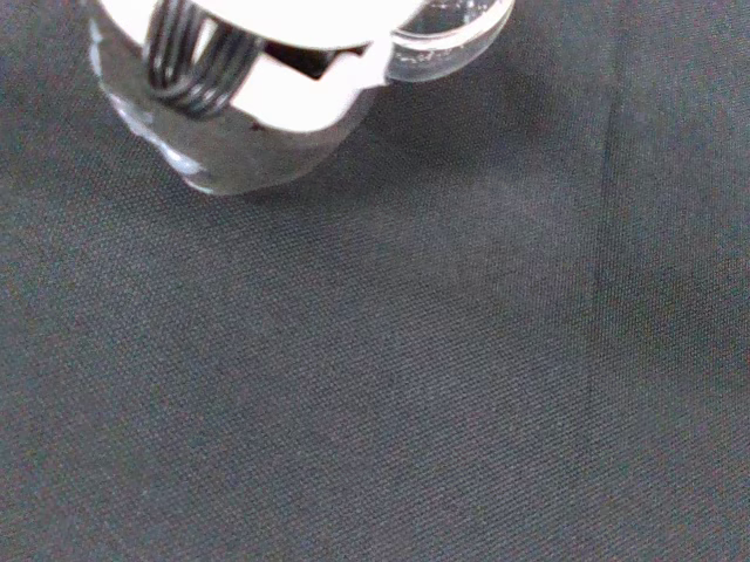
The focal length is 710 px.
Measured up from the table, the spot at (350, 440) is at 0 mm.
